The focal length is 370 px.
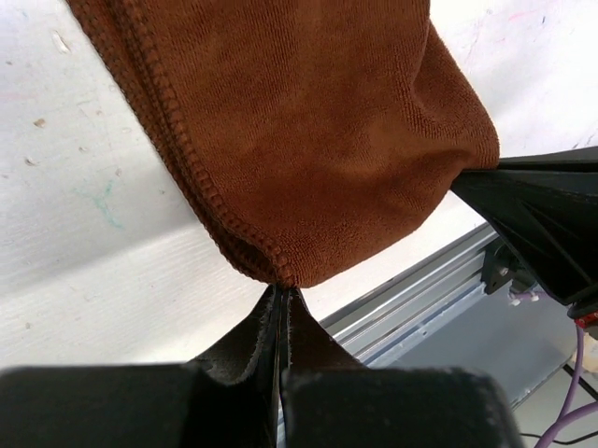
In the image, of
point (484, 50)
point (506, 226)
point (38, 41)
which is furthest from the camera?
point (484, 50)

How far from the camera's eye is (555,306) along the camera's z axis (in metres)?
0.563

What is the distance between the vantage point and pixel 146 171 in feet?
0.520

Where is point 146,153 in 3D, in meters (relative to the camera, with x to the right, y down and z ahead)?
(-0.068, -0.031, 0.155)

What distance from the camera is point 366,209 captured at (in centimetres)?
17.6

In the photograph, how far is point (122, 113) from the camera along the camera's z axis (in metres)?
0.143

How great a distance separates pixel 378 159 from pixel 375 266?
0.372 feet

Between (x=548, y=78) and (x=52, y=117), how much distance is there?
1.086ft

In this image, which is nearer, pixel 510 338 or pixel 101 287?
pixel 101 287

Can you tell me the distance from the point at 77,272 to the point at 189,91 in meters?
0.095

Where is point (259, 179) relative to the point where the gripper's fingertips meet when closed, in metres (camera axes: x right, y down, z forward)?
(-0.014, -0.047, 0.028)

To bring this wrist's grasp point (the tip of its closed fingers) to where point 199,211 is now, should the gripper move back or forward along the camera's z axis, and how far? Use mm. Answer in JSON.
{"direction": "forward", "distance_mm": 20}

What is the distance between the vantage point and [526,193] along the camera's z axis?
0.550 ft

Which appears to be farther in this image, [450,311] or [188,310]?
[450,311]

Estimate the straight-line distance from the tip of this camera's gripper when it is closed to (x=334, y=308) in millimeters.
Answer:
138

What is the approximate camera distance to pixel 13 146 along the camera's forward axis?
0.427ft

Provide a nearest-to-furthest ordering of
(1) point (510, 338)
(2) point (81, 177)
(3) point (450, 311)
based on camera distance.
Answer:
(2) point (81, 177)
(3) point (450, 311)
(1) point (510, 338)

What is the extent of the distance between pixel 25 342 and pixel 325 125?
0.576 feet

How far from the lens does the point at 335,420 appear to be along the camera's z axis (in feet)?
0.100

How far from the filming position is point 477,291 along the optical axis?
0.387m

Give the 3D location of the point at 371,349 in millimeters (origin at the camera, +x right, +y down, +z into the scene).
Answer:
(61, 112, 333)

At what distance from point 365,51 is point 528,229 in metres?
0.119

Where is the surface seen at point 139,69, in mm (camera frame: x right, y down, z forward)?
(-63, -60, 138)

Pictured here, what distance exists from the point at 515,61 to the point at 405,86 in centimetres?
13.0

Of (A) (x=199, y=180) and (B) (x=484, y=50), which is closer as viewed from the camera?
(A) (x=199, y=180)

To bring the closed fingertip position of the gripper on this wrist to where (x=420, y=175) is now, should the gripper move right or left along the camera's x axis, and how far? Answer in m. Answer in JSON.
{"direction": "right", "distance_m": 0.067}

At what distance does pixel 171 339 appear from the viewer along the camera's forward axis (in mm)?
208
